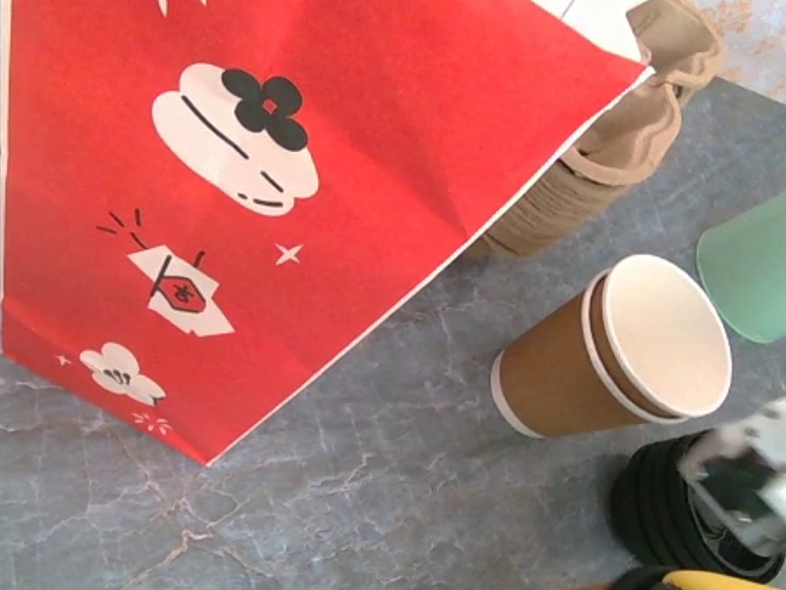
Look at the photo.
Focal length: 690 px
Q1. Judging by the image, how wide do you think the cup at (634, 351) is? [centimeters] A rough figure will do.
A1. 8

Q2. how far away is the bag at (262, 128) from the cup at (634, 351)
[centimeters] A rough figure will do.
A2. 26

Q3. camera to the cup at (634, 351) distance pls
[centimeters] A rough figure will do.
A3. 33

